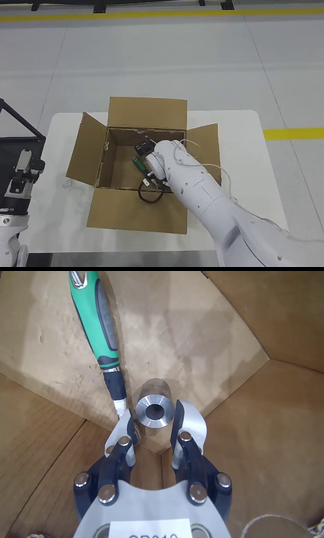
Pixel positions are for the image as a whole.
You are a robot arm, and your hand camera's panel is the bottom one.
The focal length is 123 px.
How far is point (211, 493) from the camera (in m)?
0.065
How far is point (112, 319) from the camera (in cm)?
10.7
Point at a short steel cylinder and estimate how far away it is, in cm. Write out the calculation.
Position in the image: (155, 411)
Edges: (135, 408), (171, 399)
Span in the image = √((171 - 135)² + (408 - 399)²) = 37 px
Actual span ≈ 3.6 cm
Depth = focal length × actual span / span in the image = 123 × 3.6 / 37 = 12.0 cm
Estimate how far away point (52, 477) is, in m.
0.115
